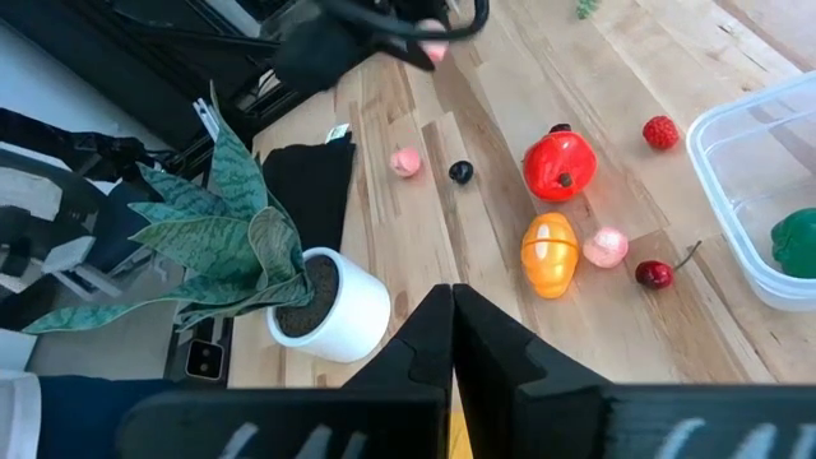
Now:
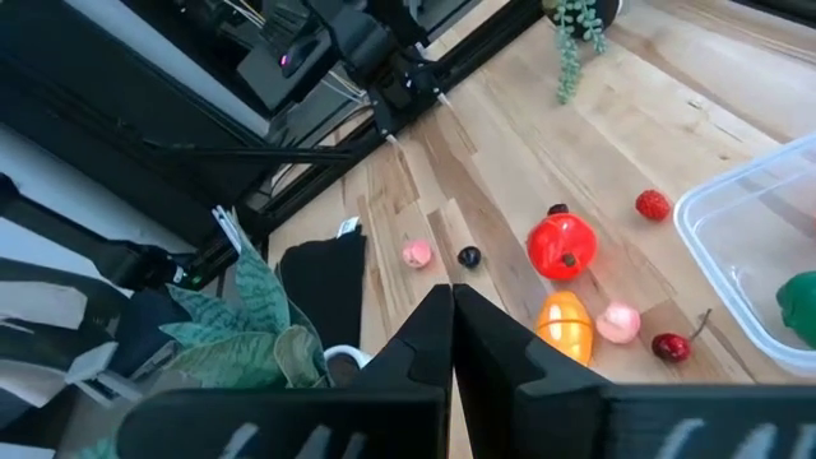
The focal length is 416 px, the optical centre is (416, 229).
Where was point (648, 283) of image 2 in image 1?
[641, 212]
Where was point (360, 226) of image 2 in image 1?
[350, 133]
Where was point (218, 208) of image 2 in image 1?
[200, 101]
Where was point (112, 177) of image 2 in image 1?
[87, 65]
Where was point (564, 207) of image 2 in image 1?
[567, 127]
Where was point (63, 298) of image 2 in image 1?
[37, 188]
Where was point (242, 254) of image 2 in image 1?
[220, 136]
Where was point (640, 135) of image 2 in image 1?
[660, 58]
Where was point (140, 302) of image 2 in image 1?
[117, 200]
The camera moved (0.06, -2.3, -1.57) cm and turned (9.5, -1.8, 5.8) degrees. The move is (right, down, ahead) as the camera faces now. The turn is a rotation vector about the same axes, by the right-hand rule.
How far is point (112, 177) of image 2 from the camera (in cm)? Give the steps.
Match in image 1: (87, 65)
Lens distortion: small
Without the rotation = (87, 65) rotated by (-9.5, 1.8, -5.8) degrees = (110, 174)
Disparity in y = 174 − 177 = -3 px, too small to triangulate
Estimated depth ≈ 246.6 cm
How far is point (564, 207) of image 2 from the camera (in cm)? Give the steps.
Match in image 1: (567, 127)
Lens distortion: small
Without the rotation = (567, 127) rotated by (-9.5, 1.8, -5.8) degrees = (570, 182)
Disparity in y = 182 − 207 = -25 px
Pixels from centre = 182 − 229 = -47 px
Depth = (focal length × move down − pixels from centre × move ahead) / disparity = (416 × (-2.3) − (-47) × (-1.57)) / (-25) = (-956.8 − 73.79) / (-25) = -1030.59 / (-25) = 41.2 cm
